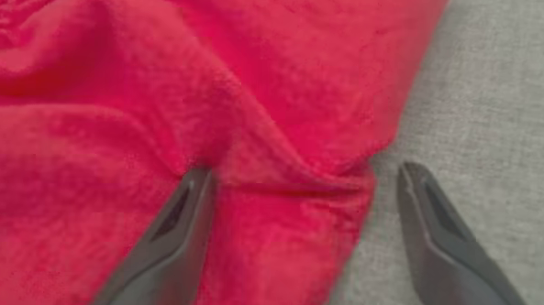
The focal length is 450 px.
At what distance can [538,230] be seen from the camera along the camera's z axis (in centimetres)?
8.9

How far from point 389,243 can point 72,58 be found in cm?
8.9

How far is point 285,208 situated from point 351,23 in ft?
0.142

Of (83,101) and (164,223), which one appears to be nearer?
(164,223)

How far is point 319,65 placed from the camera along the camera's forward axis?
97mm

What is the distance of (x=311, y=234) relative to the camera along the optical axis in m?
0.097

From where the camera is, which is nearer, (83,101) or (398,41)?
(398,41)

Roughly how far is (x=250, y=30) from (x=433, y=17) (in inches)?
1.72

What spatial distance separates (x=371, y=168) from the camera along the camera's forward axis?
0.337 ft

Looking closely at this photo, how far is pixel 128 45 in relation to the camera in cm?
10.6

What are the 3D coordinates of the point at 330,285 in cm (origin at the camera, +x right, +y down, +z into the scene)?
(1.2, 2.7, 9.4)

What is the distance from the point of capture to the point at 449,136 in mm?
106

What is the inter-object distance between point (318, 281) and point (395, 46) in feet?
0.175

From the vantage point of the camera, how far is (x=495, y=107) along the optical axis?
0.107m

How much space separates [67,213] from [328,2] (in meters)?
0.077

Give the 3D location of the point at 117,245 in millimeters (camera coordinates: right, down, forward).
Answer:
(-35, 21, 105)

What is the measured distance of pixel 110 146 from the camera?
0.368 ft

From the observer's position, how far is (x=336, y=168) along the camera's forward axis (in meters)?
0.097

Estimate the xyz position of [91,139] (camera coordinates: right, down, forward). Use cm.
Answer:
(-4.4, -0.3, 11.2)

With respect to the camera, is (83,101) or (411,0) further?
(83,101)

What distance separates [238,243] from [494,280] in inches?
2.04
